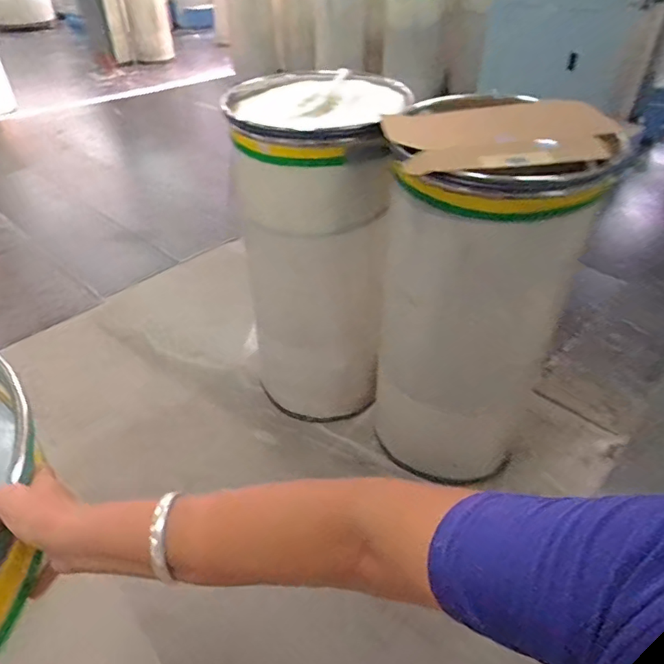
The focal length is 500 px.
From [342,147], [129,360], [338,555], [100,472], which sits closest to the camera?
[338,555]

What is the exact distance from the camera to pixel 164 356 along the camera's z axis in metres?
2.299

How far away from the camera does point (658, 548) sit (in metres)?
0.256

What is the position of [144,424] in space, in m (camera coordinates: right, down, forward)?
(-0.694, 0.344, 1.852)

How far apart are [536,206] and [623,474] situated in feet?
2.277

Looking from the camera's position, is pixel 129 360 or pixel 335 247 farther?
pixel 129 360

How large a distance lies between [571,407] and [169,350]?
175.3cm

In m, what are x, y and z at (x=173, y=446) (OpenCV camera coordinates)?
(-0.584, 0.422, 1.848)

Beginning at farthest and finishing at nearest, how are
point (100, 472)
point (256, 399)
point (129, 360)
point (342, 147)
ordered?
point (129, 360) > point (256, 399) > point (100, 472) > point (342, 147)

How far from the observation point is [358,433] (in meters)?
1.873

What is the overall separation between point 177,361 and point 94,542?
6.351 ft

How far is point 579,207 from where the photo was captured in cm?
103.3

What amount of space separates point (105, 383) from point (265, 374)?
33.58 inches

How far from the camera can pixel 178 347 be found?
7.518 ft

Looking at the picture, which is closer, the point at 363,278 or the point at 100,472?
the point at 363,278

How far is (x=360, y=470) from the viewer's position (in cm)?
186.3

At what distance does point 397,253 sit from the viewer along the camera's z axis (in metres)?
1.512

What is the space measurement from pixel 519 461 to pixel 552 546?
1485 millimetres

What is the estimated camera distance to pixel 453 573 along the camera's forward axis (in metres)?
0.308

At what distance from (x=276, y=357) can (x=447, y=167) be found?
1077 millimetres

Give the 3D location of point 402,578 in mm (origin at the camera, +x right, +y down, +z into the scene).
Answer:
(51, 176, 358)

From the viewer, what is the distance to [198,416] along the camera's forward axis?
1.861 meters

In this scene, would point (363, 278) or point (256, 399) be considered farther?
point (256, 399)
